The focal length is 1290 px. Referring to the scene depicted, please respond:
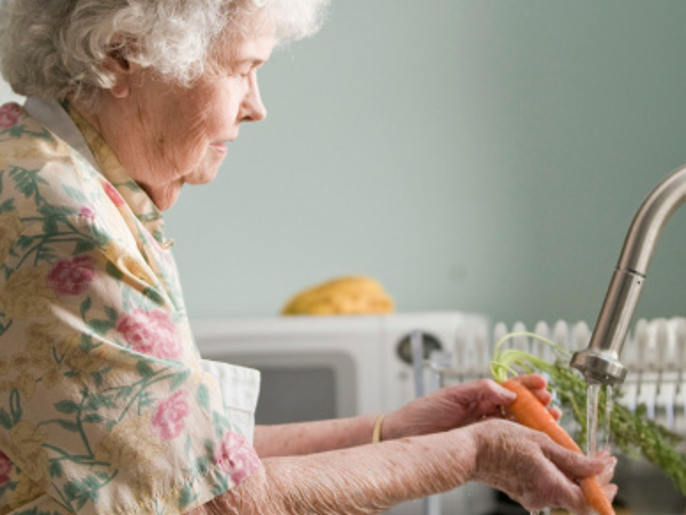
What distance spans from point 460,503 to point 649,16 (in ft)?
3.73

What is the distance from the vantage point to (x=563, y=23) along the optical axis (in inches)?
106

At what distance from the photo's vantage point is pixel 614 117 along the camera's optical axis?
8.67 ft

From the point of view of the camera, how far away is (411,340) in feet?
6.71

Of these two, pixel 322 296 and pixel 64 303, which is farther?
pixel 322 296

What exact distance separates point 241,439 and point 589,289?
177 cm

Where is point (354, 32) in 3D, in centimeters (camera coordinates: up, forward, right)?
(48, 277, 3)

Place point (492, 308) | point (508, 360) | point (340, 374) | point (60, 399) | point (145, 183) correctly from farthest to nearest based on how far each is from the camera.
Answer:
point (492, 308) > point (340, 374) > point (508, 360) > point (145, 183) > point (60, 399)

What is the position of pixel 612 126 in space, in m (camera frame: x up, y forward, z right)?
(0.27, 2.64, 0.55)

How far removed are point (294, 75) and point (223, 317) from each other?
540mm

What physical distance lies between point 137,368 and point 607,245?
185 cm

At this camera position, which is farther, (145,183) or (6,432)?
(145,183)

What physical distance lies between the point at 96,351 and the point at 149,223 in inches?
11.4

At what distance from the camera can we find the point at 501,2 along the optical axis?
8.88 feet

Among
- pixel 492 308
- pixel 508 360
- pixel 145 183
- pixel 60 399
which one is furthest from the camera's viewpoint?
pixel 492 308

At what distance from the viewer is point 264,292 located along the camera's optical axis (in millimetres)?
2772

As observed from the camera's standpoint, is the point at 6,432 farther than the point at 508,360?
No

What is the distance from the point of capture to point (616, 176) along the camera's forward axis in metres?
2.63

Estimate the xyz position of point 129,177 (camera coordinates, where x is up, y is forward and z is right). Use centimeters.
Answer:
(7, 115, -19)

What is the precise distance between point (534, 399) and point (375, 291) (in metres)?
1.08

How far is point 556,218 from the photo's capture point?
8.69ft

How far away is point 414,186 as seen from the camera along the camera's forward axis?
2.72 m

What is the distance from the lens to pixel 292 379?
210cm
